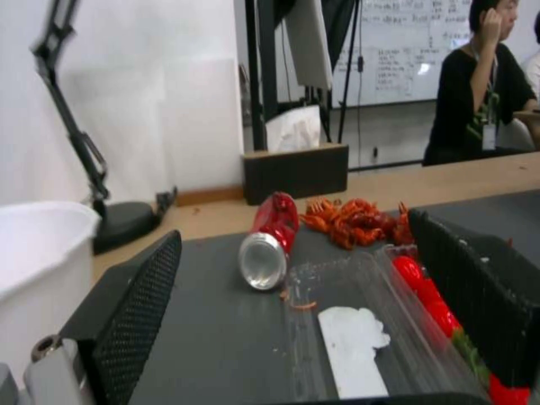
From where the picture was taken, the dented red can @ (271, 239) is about 31.0 cm away.
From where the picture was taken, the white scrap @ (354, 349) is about 23.1 cm away.
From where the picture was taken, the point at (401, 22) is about 234.8 cm away.
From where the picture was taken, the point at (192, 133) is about 60.9 cm away.
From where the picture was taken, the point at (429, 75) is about 247.7 cm away.
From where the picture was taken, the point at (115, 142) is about 62.5 cm away.
